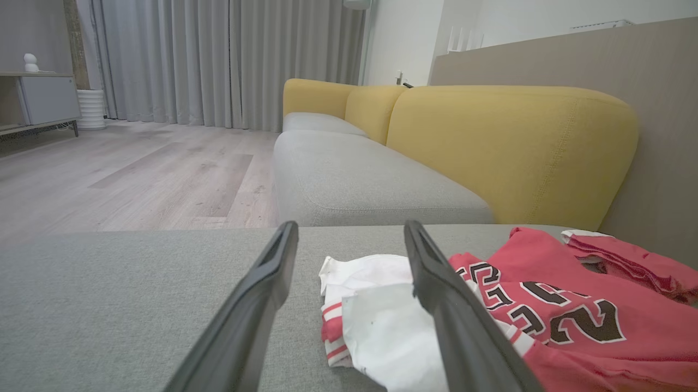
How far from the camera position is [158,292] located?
0.821 feet

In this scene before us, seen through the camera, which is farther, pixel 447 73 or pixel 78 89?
pixel 78 89

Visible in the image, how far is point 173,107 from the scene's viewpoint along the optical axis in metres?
3.07

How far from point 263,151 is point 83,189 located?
51.83 inches

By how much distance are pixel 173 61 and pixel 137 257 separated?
3547 millimetres

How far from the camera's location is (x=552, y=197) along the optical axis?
27.06 inches

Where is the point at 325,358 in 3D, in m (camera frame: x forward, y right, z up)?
(0.204, -0.018, -0.116)

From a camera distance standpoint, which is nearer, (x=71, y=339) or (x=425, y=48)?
(x=71, y=339)

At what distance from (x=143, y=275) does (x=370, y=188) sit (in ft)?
1.68

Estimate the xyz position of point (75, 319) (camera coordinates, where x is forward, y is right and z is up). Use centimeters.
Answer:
(21.2, -23.1, -9.4)

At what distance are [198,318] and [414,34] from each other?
7.664 feet

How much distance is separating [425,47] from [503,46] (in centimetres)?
75.8

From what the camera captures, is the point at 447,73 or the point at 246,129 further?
the point at 246,129

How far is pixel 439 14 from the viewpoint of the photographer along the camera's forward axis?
5.476ft

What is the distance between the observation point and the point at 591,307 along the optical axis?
0.766 feet

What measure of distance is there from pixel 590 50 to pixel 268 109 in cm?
318.3

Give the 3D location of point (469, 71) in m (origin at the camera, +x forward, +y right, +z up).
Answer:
(1.411, 0.643, 0.741)

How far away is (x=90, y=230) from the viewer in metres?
0.95

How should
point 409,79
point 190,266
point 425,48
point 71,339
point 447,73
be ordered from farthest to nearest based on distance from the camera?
point 409,79 → point 425,48 → point 447,73 → point 190,266 → point 71,339

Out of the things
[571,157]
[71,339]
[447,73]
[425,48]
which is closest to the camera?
[71,339]

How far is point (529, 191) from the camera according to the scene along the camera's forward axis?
0.71 meters

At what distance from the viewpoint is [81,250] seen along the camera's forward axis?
0.30m

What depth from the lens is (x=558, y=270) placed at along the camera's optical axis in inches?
13.03
